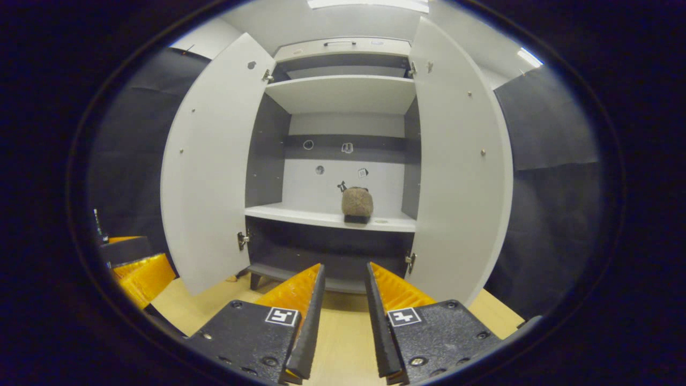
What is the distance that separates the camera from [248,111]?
374 millimetres

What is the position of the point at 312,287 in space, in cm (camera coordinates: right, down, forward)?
(-2.2, 7.2, 10.3)

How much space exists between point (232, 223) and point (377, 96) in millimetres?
617

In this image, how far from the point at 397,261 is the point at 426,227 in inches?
11.65

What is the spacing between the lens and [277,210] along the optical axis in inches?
19.03

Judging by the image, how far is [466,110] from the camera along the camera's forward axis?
0.16 m

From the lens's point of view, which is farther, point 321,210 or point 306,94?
point 321,210

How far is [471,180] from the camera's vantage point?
6.61 inches

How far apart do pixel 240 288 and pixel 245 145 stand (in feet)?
1.72

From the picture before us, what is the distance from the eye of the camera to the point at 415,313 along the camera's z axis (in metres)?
0.06

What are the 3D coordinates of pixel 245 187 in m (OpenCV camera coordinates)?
(-0.282, -0.031, 0.435)

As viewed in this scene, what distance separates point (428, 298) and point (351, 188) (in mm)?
300

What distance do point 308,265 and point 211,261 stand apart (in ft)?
0.96

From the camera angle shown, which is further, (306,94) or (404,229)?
(306,94)

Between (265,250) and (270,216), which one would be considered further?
(265,250)

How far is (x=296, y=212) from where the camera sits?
47.1 cm

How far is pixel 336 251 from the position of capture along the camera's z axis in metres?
0.62

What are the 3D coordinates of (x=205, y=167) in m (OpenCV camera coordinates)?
(-0.293, -0.072, 0.269)

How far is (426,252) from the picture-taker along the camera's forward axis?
280 millimetres

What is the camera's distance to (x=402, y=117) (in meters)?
0.60

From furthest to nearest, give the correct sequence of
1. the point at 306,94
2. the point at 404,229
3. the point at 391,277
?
the point at 306,94, the point at 404,229, the point at 391,277

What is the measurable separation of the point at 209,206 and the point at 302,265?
33.5 centimetres

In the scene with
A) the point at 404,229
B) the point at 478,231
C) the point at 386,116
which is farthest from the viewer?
the point at 386,116
